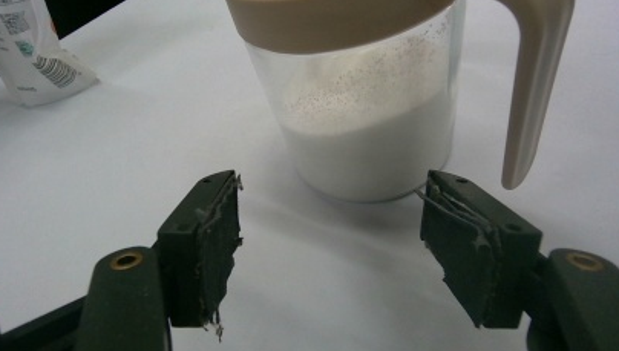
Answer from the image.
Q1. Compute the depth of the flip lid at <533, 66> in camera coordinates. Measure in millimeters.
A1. About 79mm.

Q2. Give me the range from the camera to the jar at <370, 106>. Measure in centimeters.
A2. Maybe 11cm.

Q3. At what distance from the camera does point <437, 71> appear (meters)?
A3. Depth: 0.11m.

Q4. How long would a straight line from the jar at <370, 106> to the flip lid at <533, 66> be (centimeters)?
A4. Straight line: 5cm.

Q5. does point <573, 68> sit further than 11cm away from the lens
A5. yes

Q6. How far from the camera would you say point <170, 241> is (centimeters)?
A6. 7cm.

